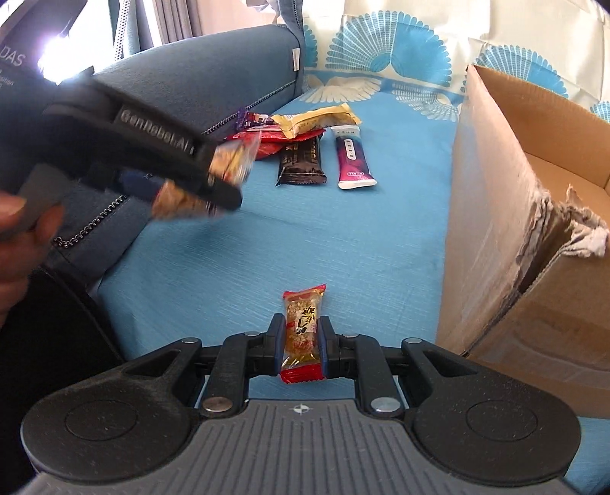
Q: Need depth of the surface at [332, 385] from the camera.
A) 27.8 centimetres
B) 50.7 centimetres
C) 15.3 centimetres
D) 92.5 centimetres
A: C
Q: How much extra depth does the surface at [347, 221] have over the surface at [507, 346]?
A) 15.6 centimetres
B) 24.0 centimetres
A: A
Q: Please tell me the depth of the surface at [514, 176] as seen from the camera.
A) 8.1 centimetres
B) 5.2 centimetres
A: A
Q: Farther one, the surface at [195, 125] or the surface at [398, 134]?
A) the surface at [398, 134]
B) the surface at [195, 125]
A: A
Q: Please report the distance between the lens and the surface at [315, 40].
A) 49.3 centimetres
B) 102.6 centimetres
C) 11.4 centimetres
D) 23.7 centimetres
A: A
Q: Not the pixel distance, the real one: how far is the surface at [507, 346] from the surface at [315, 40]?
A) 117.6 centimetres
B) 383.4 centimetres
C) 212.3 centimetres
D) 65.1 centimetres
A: D
